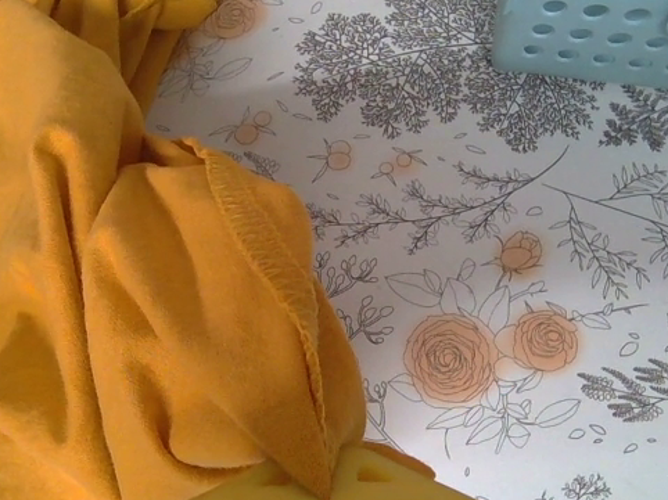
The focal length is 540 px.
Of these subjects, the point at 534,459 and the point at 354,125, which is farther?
the point at 354,125

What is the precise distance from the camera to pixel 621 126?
0.251 meters

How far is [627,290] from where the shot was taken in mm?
235

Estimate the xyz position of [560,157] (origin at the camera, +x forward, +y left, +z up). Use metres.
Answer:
(0.250, -0.103, 0.042)

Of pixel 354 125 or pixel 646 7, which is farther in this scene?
pixel 354 125

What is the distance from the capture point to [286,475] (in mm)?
79

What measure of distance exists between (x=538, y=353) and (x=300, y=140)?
14.5 centimetres

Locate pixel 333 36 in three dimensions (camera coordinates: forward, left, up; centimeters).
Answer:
(27.4, 0.1, 10.6)

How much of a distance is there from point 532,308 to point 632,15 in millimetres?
118

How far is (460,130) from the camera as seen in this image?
25.7 cm

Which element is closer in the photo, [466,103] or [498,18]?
[498,18]

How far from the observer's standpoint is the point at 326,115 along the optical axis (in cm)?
26.4

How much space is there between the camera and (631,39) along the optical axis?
0.216 m

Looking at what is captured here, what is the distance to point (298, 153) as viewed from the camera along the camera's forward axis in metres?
0.261

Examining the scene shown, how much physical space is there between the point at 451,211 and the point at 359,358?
0.078 metres

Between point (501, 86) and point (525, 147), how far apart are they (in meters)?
0.032

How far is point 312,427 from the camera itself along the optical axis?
0.089 m
